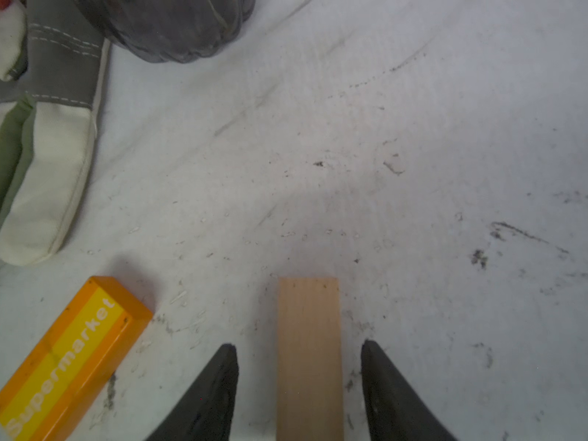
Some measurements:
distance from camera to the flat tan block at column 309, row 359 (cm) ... 9
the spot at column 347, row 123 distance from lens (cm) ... 13
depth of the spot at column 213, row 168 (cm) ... 13
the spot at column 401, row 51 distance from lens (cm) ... 14
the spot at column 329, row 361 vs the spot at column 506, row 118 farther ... spot at column 506, row 118
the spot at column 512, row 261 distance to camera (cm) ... 11
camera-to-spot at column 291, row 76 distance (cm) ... 14
